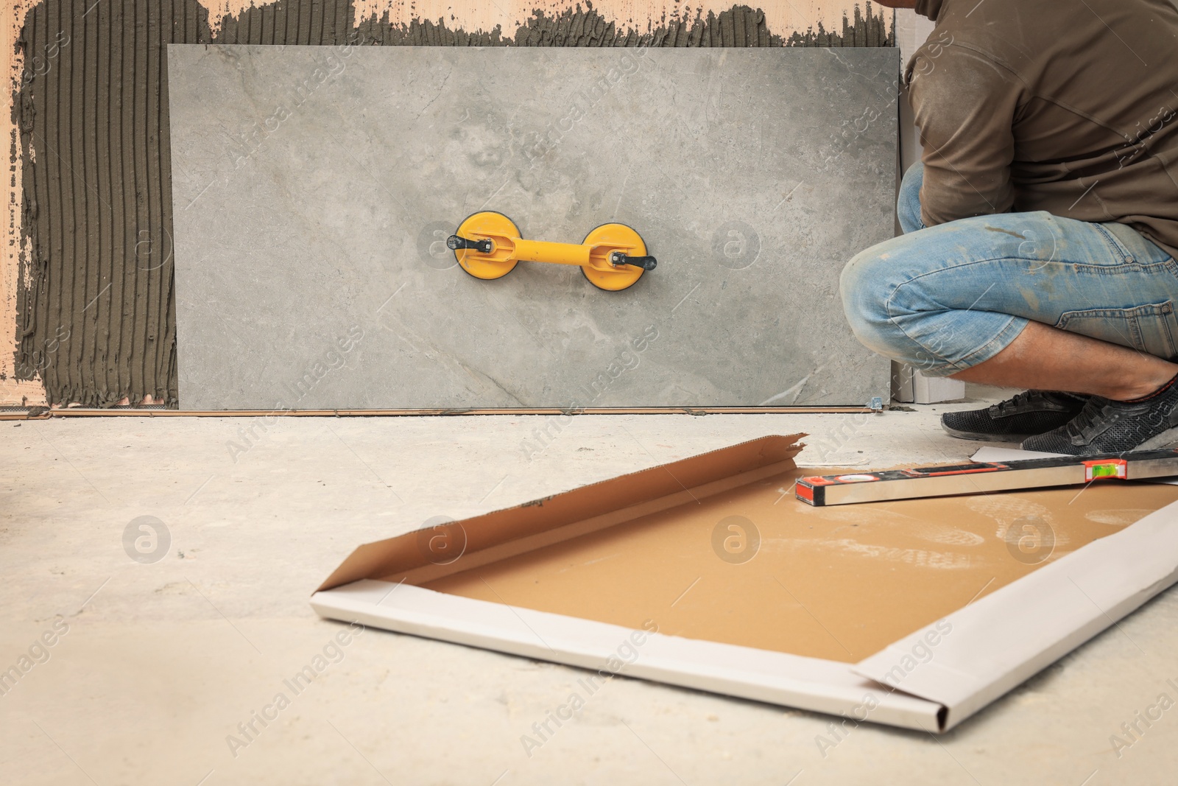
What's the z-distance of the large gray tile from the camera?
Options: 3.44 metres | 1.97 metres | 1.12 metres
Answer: 1.97 metres
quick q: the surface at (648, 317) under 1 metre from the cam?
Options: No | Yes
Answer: No
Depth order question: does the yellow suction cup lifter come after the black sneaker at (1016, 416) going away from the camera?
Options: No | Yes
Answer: Yes
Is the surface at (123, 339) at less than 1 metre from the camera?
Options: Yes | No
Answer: No
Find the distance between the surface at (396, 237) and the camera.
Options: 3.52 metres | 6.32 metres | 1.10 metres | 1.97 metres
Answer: 1.97 metres
